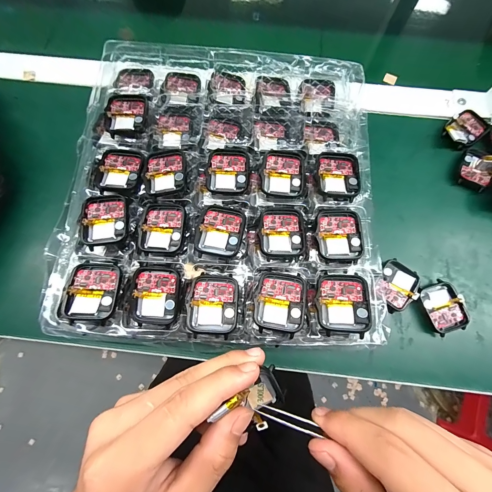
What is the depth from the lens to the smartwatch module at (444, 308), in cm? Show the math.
Edges: (438, 279), (463, 329)
Actual size parallel to the image plane ≈ 5.4 cm
Size in the image = √((463 - 438)² + (329 - 279)²) = 56 px
Focal length ≈ 260 px
Distance = focal length · actual size / size in the image = 260 · 5.4 / 56 = 25.1 cm
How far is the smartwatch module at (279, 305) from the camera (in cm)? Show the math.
Edges: (290, 275), (291, 337)
Actual size parallel to the image plane ≈ 4.8 cm
Size in the image = √((291 - 290)² + (337 - 275)²) = 62 px
Distance = focal length · actual size / size in the image = 260 · 4.8 / 62 = 20.1 cm
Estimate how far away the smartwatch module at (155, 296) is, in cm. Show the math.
Edges: (155, 268), (155, 324)
Actual size parallel to the image plane ≈ 4.4 cm
Size in the image = 324 - 268 = 56 px
Distance = focal length · actual size / size in the image = 260 · 4.4 / 56 = 20.4 cm
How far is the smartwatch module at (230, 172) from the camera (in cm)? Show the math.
Edges: (227, 150), (227, 194)
Actual size parallel to the image plane ≈ 4.1 cm
Size in the image = 194 - 150 = 44 px
Distance = focal length · actual size / size in the image = 260 · 4.1 / 44 = 24.2 cm
